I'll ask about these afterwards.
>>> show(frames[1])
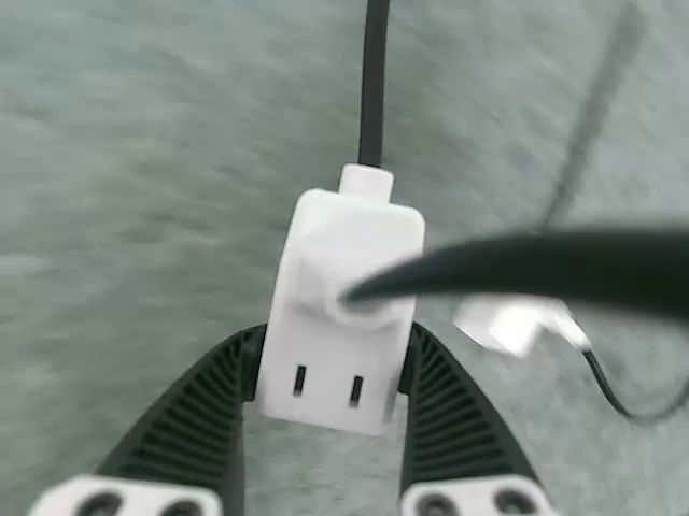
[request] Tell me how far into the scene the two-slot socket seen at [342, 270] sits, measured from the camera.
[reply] Around 110 mm.
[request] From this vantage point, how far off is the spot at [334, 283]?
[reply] I'd say 110 mm.
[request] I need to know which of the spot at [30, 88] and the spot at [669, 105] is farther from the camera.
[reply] I'd go with the spot at [669, 105].
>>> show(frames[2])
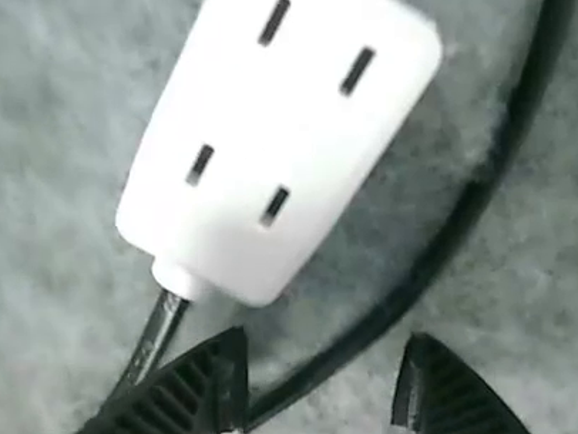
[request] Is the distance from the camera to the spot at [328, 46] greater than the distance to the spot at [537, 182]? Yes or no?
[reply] no
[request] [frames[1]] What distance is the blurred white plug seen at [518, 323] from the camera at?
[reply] Approximately 210 mm.
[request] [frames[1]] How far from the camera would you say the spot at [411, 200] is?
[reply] Somewhere near 228 mm.
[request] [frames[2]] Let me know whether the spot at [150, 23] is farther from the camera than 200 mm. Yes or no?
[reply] no
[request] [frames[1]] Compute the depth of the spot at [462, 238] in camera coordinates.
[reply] Looks like 236 mm.
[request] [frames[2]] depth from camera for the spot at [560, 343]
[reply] 117 mm, roughly.
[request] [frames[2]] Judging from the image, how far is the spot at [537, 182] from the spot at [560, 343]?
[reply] Around 32 mm.
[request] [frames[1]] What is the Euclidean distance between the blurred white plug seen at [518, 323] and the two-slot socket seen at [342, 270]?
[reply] Estimated: 127 mm.
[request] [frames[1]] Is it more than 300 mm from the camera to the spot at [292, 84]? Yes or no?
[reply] no
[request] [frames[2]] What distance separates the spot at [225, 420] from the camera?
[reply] It's about 109 mm away.
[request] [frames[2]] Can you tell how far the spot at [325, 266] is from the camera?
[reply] Around 114 mm.
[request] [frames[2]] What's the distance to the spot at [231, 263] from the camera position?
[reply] Close to 96 mm.
